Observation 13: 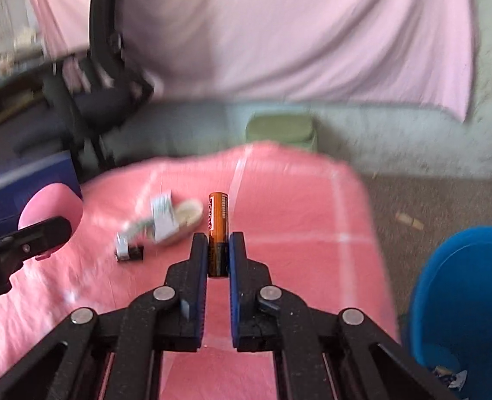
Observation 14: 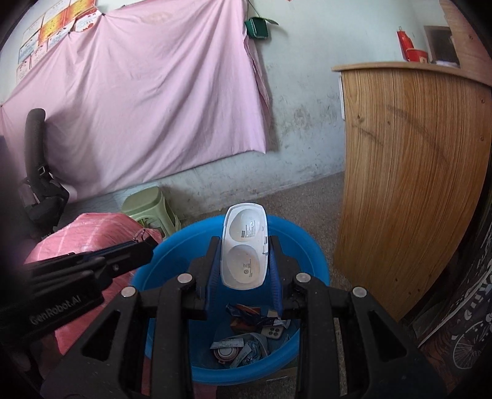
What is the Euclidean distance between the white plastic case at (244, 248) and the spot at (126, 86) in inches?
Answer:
41.8
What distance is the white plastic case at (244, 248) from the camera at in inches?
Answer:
4.0
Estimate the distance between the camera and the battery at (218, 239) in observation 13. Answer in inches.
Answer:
4.6
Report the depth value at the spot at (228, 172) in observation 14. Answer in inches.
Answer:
44.2
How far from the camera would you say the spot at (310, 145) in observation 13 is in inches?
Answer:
32.1
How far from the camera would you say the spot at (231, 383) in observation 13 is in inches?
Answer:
4.9
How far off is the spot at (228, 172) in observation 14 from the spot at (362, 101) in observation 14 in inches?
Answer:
34.3
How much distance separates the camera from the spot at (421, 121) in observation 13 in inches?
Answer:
34.2
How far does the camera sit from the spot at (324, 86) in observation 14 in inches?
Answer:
40.6
